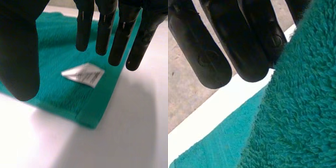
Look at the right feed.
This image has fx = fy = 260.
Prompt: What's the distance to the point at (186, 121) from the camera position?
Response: 620 mm

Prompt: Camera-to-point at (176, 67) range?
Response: 617 mm

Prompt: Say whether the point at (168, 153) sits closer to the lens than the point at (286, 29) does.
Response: yes

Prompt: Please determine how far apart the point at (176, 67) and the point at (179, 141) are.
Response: 171 mm

